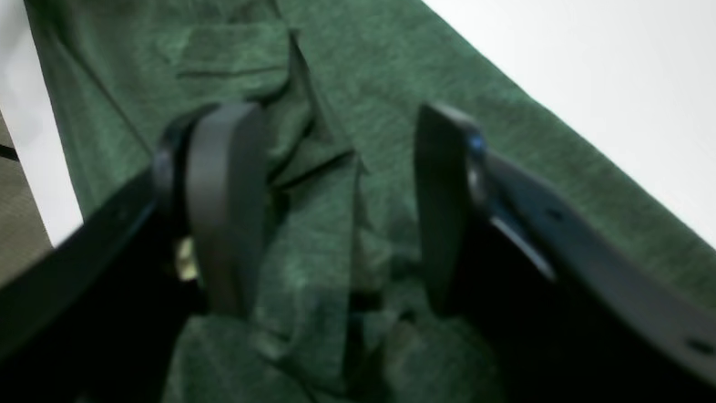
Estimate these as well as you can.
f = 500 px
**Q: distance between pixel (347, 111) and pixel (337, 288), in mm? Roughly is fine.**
73

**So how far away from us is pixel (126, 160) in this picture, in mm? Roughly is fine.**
231

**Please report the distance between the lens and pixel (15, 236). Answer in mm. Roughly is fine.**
1219

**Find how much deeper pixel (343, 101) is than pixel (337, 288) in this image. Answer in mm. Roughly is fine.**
33

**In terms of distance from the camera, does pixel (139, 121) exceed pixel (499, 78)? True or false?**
true

